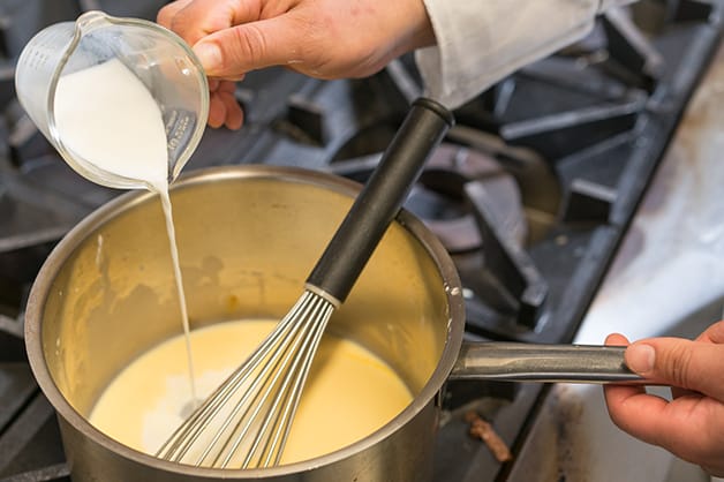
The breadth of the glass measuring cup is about 0.082m.
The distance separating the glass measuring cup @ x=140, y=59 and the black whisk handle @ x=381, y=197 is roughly 0.141m.
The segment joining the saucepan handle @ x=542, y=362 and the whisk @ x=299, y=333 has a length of 0.134m.
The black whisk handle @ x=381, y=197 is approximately 0.021m in width.
